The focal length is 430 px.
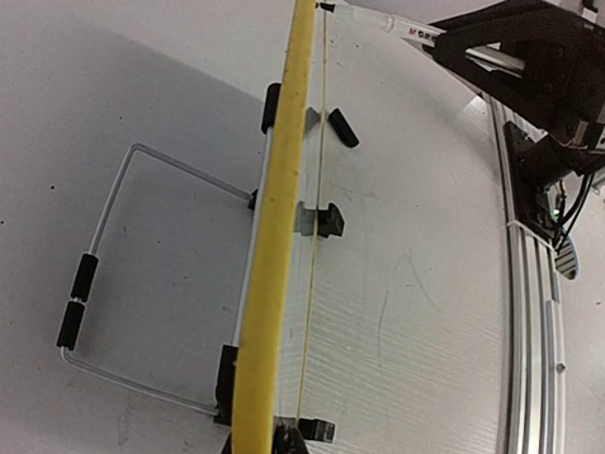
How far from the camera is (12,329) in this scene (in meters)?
0.200

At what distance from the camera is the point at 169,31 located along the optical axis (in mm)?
371

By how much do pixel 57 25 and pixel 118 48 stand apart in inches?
2.49

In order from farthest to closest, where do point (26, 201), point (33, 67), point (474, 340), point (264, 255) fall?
1. point (474, 340)
2. point (33, 67)
3. point (26, 201)
4. point (264, 255)

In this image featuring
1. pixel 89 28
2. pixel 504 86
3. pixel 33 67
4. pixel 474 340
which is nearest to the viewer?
pixel 504 86

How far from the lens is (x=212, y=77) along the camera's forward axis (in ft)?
1.203

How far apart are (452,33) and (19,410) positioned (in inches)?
11.72

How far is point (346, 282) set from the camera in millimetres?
334

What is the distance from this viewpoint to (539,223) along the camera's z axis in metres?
0.512

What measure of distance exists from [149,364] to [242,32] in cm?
34.5

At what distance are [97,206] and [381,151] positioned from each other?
284 millimetres

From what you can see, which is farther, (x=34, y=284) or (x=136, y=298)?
(x=136, y=298)

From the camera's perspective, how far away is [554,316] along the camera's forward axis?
0.438m

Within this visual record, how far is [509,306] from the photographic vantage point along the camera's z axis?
42.8cm

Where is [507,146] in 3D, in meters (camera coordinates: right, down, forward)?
(0.304, -0.117, 0.582)

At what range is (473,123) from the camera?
579 mm

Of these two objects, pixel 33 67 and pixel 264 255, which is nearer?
pixel 264 255

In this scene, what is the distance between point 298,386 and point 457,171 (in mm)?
335

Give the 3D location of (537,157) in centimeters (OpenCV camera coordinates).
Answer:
(32.3, -9.3, 52.9)

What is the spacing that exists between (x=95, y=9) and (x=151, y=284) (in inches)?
10.84

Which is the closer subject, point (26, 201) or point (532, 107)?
point (532, 107)

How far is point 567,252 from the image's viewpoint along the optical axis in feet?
1.733

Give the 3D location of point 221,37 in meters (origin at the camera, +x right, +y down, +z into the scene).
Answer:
(-0.079, -0.191, 0.401)
